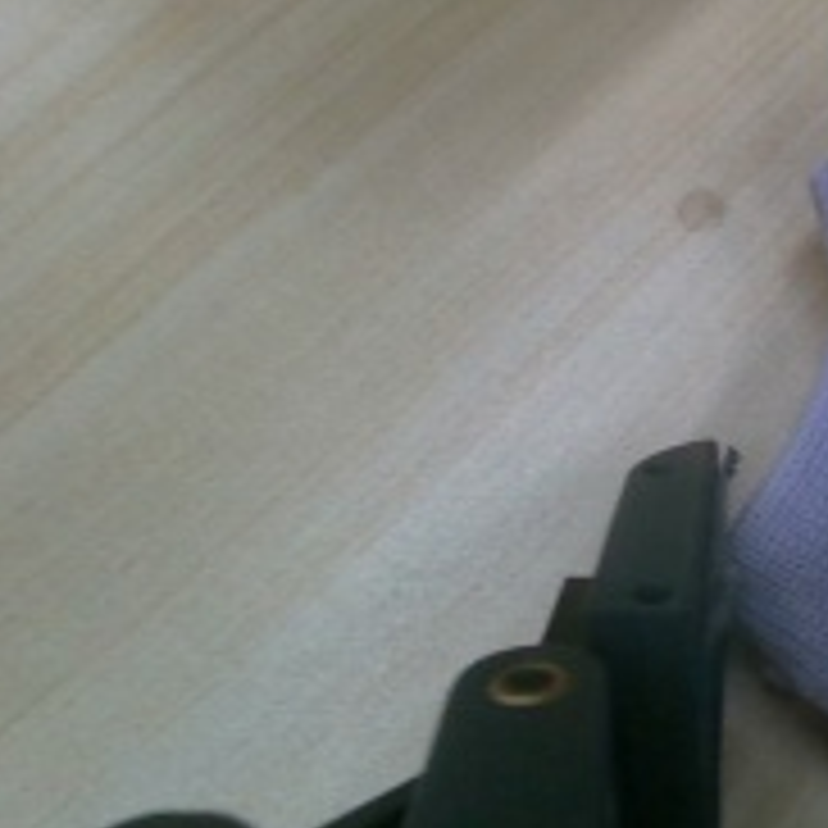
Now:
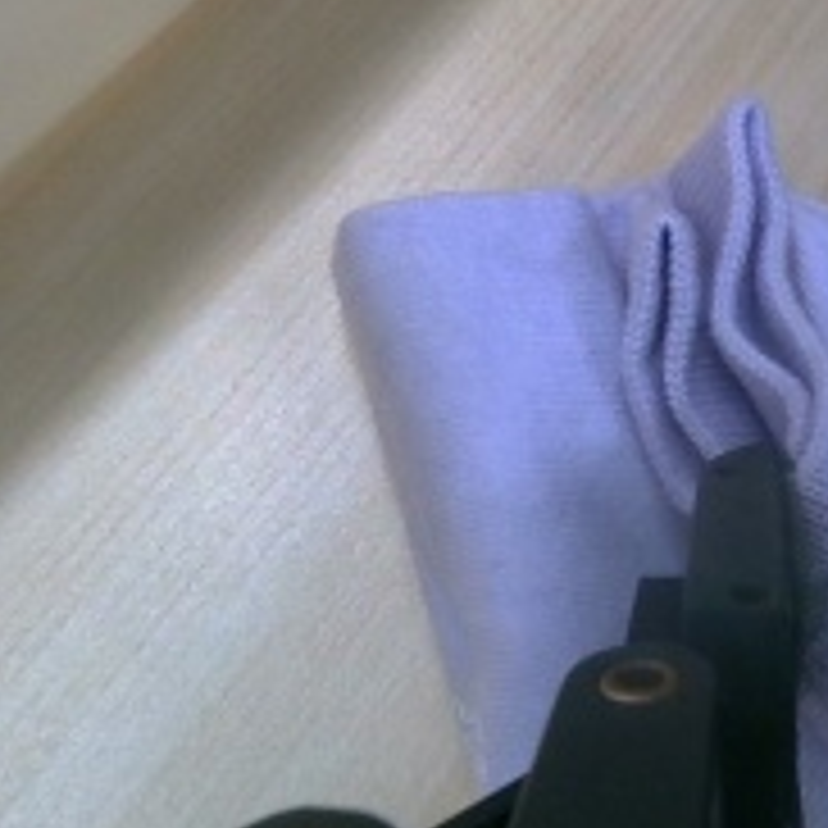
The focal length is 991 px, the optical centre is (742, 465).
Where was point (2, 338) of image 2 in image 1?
out of view
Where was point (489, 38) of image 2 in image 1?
out of view
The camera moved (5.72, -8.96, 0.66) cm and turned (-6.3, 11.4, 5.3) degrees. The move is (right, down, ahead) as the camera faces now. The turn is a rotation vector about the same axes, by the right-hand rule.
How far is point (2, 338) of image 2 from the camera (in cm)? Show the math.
Same point in image 1: out of view, so can't triangulate
Depth by eye ~ 12.5 cm
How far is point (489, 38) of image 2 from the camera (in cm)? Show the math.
Same point in image 1: out of view, so can't triangulate
Depth by eye ~ 15.4 cm
